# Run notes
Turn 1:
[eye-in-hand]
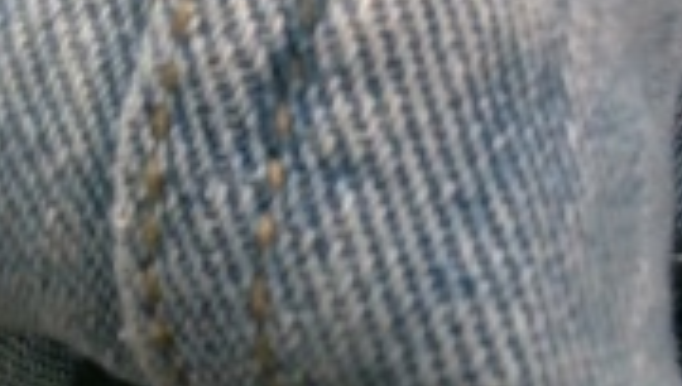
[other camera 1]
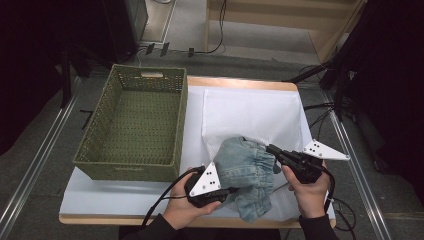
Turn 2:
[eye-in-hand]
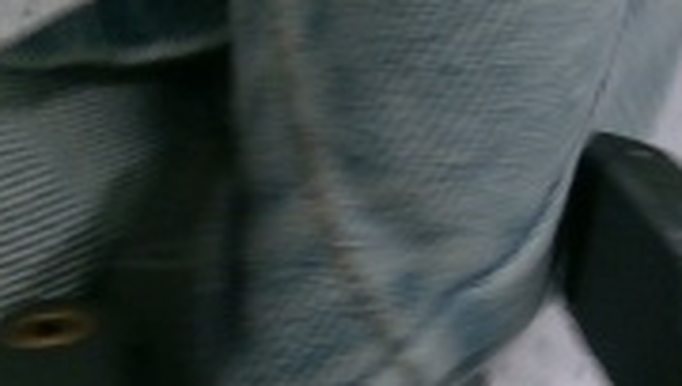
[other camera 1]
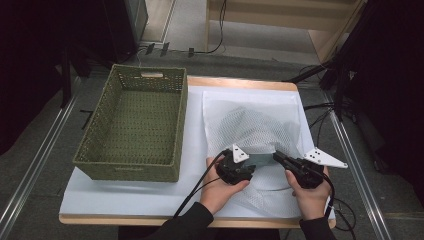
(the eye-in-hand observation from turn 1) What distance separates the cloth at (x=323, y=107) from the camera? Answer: 5.6 centimeters from the camera.
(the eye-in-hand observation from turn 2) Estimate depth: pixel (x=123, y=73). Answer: That's 9.2 centimeters.
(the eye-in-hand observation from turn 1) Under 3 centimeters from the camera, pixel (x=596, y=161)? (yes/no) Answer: No
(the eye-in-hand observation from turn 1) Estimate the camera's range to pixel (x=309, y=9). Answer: It's about 5.7 centimeters away.
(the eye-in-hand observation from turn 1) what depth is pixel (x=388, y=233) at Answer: Somewhere near 5.7 centimeters.
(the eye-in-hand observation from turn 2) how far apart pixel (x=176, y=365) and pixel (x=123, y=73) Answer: They're about 3.5 centimeters apart.
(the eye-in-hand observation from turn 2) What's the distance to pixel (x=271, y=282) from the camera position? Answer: About 8.8 centimeters.
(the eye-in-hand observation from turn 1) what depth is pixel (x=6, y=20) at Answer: Pixel (x=6, y=20) sits about 5.9 centimeters away.
